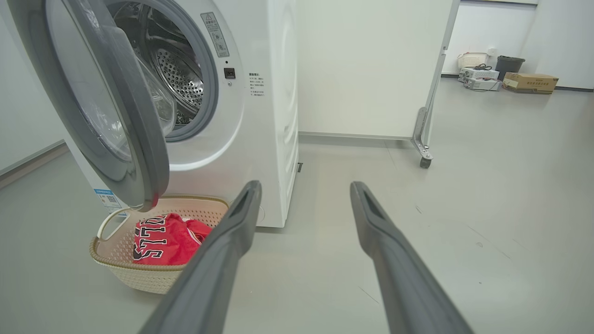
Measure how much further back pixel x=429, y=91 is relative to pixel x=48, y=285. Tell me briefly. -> Around 44.7 cm, I think.
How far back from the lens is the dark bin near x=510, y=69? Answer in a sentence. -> That's 229.8 cm.
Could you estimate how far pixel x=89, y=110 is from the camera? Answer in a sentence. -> That's 52.2 cm.
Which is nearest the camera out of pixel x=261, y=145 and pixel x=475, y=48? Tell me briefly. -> Pixel x=261, y=145, it seems.
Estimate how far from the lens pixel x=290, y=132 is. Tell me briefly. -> Estimated at 72.5 cm.
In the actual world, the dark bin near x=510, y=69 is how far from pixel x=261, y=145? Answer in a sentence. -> It comes to 316.2 cm.
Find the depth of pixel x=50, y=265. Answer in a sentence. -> Pixel x=50, y=265 sits about 61.4 cm away.
